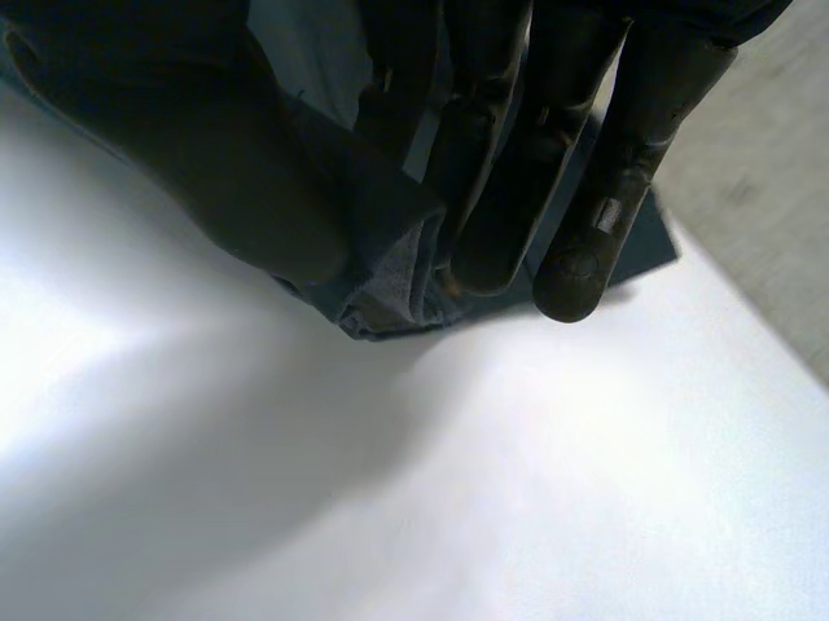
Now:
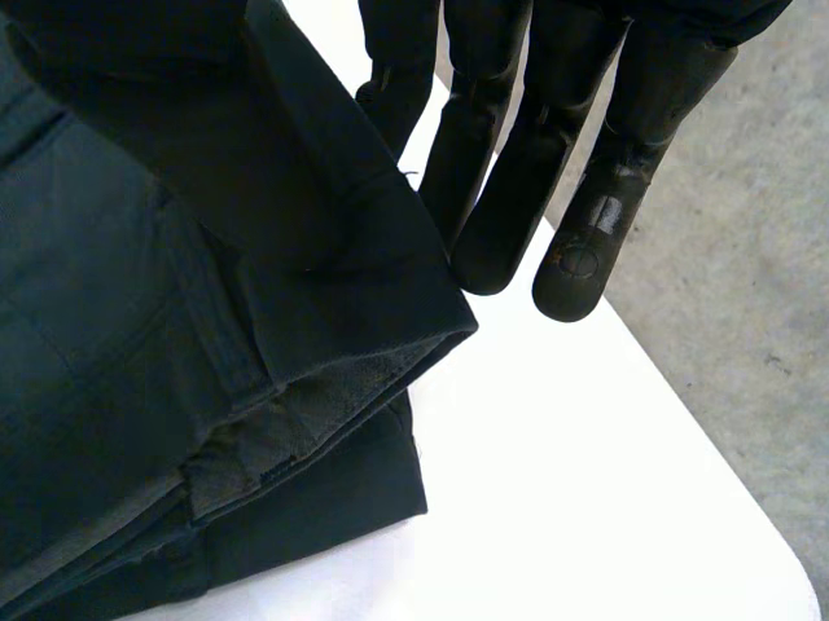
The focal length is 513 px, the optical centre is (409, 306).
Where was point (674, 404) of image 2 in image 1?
[800, 374]
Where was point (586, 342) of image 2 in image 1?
[703, 310]
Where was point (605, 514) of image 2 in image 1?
[754, 482]
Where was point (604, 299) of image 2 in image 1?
[712, 268]
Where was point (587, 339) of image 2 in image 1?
[704, 307]
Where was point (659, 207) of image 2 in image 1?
[774, 165]
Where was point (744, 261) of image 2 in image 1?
out of view
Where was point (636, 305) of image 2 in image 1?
[749, 272]
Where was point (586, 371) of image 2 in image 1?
[709, 339]
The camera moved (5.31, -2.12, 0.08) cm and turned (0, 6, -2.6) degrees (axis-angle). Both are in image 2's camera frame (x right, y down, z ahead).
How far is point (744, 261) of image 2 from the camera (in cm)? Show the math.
Same point in image 1: out of view, so can't triangulate
Estimated depth ≈ 53.9 cm
